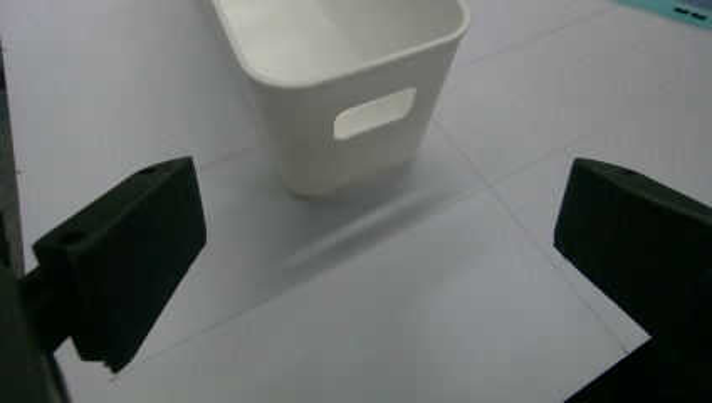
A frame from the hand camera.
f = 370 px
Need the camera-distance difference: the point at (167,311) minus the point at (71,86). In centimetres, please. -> -7
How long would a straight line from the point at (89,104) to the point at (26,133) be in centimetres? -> 4
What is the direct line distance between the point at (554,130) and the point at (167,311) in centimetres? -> 26
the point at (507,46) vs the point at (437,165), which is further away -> point at (507,46)
